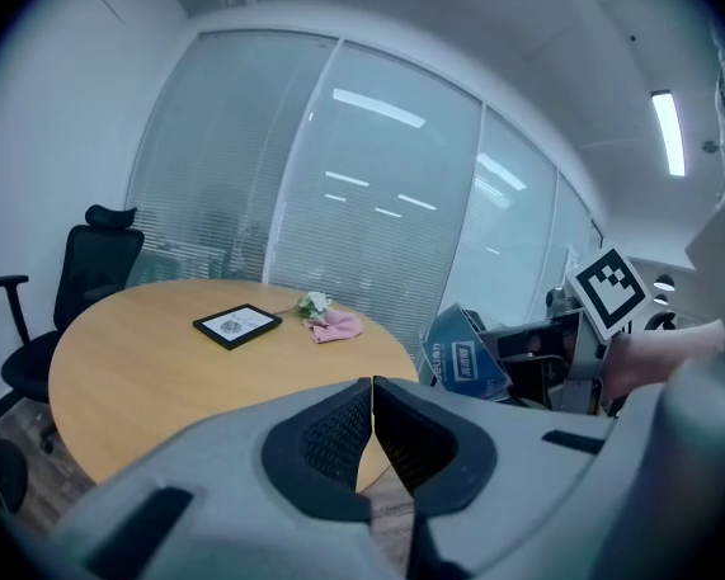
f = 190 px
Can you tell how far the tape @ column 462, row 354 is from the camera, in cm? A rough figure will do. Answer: 14
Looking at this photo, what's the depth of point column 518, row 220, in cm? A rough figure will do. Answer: 119
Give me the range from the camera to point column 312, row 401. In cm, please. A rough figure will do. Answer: 8
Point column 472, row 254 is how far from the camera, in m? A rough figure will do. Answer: 1.17
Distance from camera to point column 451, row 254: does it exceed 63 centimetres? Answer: Yep.
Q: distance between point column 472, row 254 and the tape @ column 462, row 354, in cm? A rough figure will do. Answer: 126
